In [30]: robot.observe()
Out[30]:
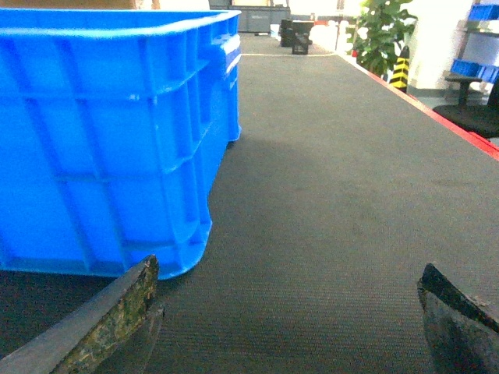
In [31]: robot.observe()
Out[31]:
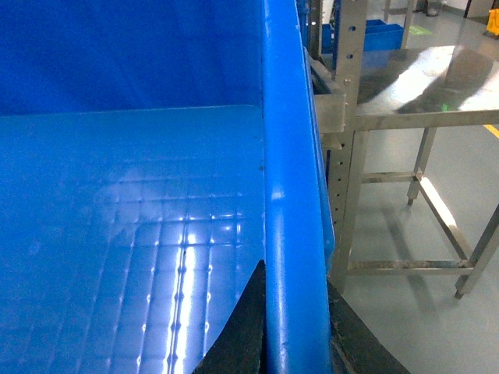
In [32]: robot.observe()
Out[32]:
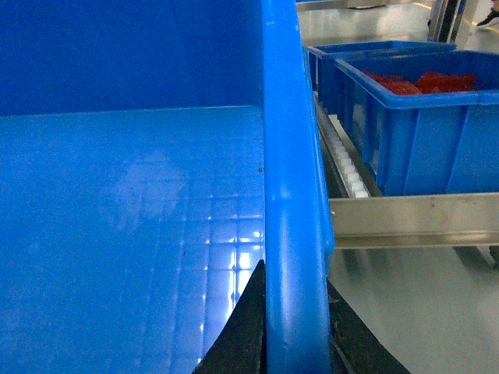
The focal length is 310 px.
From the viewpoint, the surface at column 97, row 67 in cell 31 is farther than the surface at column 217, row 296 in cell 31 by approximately 50 millimeters.
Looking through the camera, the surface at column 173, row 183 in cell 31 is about 286 millimeters away.
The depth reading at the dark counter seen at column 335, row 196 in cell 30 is 353 millimeters.
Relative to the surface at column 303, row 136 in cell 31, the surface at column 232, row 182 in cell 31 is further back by 184 millimeters.
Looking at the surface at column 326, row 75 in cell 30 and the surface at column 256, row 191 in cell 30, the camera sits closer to the surface at column 256, row 191 in cell 30.
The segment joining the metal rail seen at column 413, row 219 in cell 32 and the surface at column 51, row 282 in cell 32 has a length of 524 millimeters.
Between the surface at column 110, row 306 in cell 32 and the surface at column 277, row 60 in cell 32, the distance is 210 millimeters.
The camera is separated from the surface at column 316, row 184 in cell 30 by 374 millimeters.
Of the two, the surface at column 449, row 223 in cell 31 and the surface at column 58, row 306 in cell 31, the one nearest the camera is the surface at column 58, row 306 in cell 31.
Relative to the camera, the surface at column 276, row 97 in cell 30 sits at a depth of 762 millimeters.
